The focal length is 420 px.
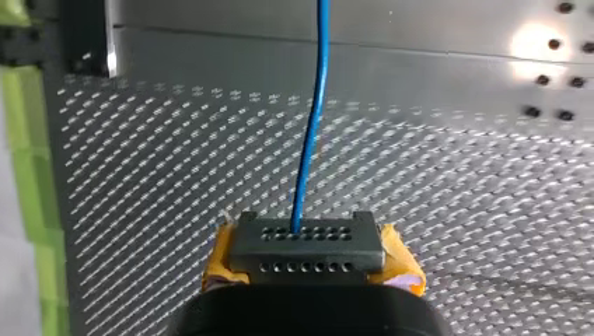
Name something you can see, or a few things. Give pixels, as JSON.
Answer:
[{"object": "dark block", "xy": [306, 245]}]

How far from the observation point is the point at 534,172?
41.7 cm

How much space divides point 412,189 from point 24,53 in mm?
431

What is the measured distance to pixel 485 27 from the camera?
0.375 meters

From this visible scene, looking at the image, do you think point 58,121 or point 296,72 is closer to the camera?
point 296,72

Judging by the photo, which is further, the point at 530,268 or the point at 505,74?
the point at 530,268

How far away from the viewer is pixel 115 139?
0.465 m

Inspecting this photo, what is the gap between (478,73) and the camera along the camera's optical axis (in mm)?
390

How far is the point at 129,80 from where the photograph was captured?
43.9 cm

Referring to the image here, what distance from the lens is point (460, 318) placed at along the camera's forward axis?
488 mm

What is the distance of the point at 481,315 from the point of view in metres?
0.483

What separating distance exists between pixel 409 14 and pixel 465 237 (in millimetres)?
235

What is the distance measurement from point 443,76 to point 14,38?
436 millimetres

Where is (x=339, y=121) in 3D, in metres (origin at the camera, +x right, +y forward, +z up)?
(0.041, 0.424, 0.059)

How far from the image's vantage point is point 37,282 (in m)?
0.554

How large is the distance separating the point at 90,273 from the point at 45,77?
243 millimetres

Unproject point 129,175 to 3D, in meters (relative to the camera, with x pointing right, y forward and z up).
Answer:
(-0.192, 0.479, 0.005)

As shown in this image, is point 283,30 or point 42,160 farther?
point 42,160
